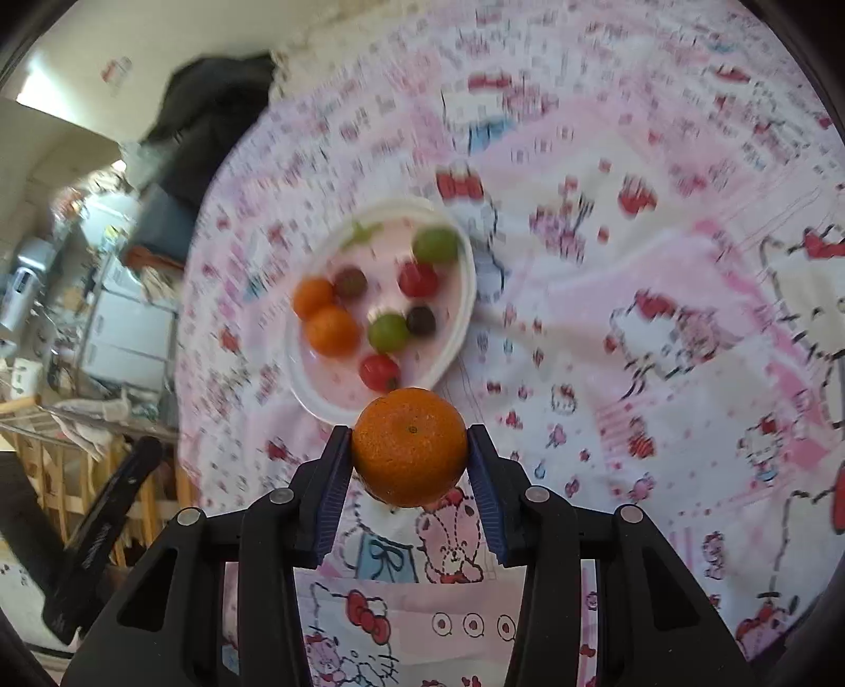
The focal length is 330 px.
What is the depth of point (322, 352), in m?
0.268
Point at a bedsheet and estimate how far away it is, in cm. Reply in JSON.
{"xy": [638, 168], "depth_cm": 15.2}
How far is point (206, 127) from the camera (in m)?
0.651
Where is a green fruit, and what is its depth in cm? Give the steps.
Position in the image: (435, 244)
Edge pixels: (412, 244), (459, 244)
Span in pixels = 459 - 412 = 47 px
Real span ~ 3.3 cm
Depth = focal length * real span / span in pixels = 330 * 3.3 / 47 = 23.2 cm
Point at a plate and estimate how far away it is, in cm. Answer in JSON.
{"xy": [330, 390], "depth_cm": 27.5}
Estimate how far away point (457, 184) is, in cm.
24.0
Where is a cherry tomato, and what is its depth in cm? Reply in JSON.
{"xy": [379, 373], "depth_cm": 23.3}
